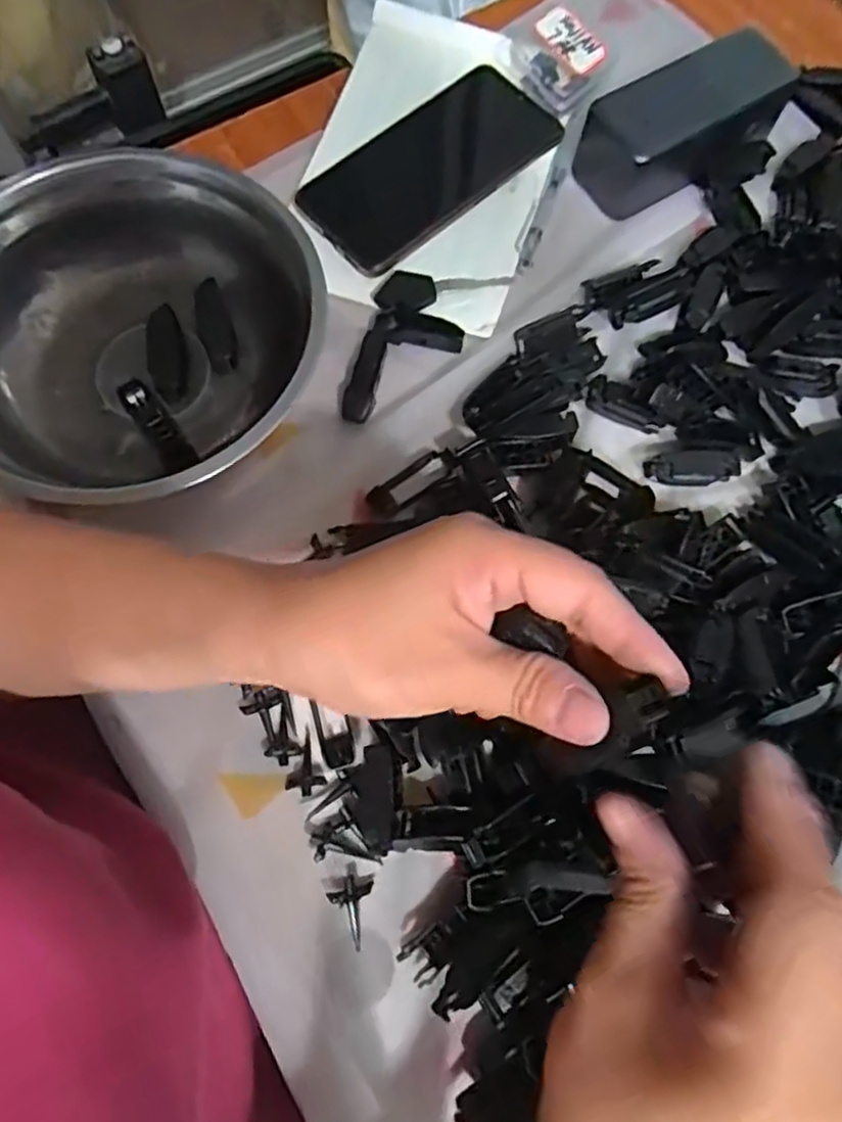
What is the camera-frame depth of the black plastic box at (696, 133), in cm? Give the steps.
Edge pixels: (574, 179), (795, 68)
Real span across the line of sight ≈ 15.4 cm
Span in pixels = √((795 − 574)² + (179 − 68)²) = 247 px
Focal length ≈ 680 px
Depth = focal length × real span / span in pixels = 680 × 15.4 / 247 = 42.4 cm
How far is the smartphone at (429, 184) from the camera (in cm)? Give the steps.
Edge pixels: (328, 242), (527, 95)
Real span across the line of sight ≈ 15.8 cm
Span in pixels = √((527 − 328)² + (242 − 95)²) = 247 px
Depth = focal length × real span / span in pixels = 680 × 15.8 / 247 = 43.5 cm
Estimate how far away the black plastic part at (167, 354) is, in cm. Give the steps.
Edge pixels: (163, 304), (172, 406)
Real span across the line of sight ≈ 6.0 cm
Span in pixels = √((172 − 163)² + (406 − 304)²) = 102 px
Depth = focal length × real span / span in pixels = 680 × 6.0 / 102 = 40.0 cm
